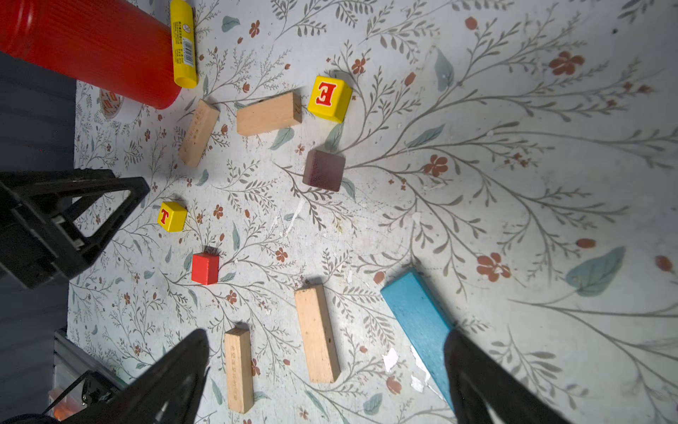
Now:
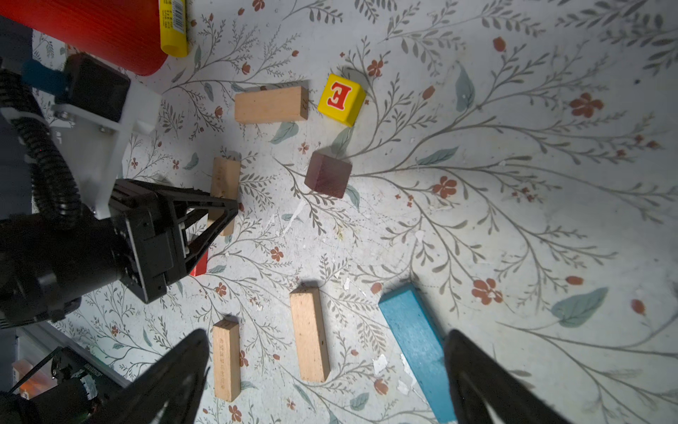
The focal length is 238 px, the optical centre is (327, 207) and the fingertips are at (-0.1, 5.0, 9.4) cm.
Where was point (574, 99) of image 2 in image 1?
[552, 60]
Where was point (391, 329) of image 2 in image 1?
[397, 320]
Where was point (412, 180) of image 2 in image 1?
[403, 164]
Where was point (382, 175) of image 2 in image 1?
[374, 163]
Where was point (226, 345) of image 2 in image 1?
[237, 352]
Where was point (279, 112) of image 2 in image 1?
[275, 119]
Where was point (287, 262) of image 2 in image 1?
[291, 261]
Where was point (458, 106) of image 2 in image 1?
[439, 86]
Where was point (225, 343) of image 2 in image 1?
[236, 350]
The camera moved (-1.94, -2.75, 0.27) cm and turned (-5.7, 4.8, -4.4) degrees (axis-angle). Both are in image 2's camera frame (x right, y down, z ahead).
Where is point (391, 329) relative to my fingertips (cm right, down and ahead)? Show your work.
Match in image 1: (397, 320)
Lens distortion: small
Without the rotation = (397, 320) rotated by (5.7, -4.8, 4.4) degrees = (366, 294)
Parallax in y = 294 - 329 = -35 px
Pixels from centre = 294 - 207 = 87 px
Depth = (focal length * move down - pixels from centre * move ahead) / parallax = (238 * (-2.75) - 87 * 0.27) / (-35) = (-654.5 - 23.49) / (-35) = -677.99 / (-35) = 19.4 cm
Right of the camera ~ 5.2 cm
Down from the camera ~ 9.4 cm
Offset = (right, down, depth) - fingertips = (5.2, 9.4, 19.4) - (-0.1, 5.0, 9.4) = (5.3, 4.4, 10.0) cm
Would closing now pinch that exact spot? no
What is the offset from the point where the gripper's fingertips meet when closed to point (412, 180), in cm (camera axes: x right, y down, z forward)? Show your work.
Match in image 1: (403, 164)
Lens distortion: small
Without the rotation = (403, 164) rotated by (5.7, -4.8, 4.4) degrees = (387, 146)
Parallax in y = 146 - 180 = -34 px
Pixels from centre = 146 - 207 = -61 px
Depth = (focal length * move down - pixels from centre * move ahead) / parallax = (238 * (-2.75) - (-61) * 0.27) / (-34) = (-654.5 - (-16.47)) / (-34) = -638.03 / (-34) = 18.8 cm
Right of the camera ~ 6.8 cm
Down from the camera ~ -2.0 cm
Offset = (right, down, depth) - fingertips = (6.8, -2.0, 18.8) - (-0.1, 5.0, 9.4) = (6.9, -7.0, 9.4) cm
Would closing now pinch that exact spot? no
